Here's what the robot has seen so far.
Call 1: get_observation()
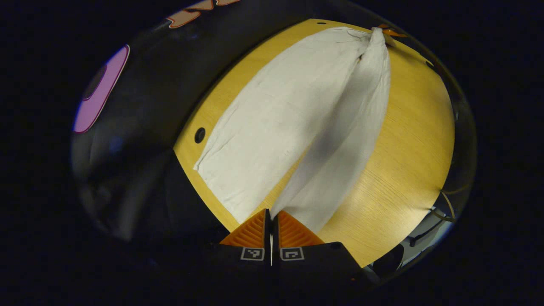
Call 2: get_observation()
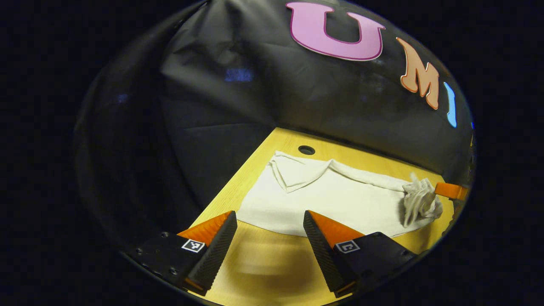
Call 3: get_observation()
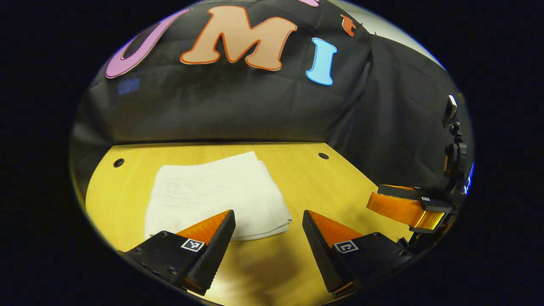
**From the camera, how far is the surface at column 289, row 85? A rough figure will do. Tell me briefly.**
Looks like 179 millimetres.

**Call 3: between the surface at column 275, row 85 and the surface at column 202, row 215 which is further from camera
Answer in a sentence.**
I'd go with the surface at column 275, row 85.

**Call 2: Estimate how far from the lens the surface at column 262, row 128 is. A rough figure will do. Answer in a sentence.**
I'd estimate 543 millimetres.

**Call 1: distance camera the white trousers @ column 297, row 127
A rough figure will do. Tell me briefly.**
Close to 220 millimetres.

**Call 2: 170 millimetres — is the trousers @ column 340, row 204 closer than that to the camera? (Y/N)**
N

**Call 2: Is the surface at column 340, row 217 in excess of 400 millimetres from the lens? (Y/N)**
N

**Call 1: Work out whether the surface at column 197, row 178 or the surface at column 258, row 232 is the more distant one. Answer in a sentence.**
The surface at column 197, row 178 lies farther out.

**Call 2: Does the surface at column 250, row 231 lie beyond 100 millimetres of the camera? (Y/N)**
Y

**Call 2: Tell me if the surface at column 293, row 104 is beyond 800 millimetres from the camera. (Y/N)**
N

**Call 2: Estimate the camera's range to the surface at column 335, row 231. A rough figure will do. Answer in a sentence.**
The depth is 93 millimetres.

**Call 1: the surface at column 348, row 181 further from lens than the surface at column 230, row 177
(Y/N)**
N

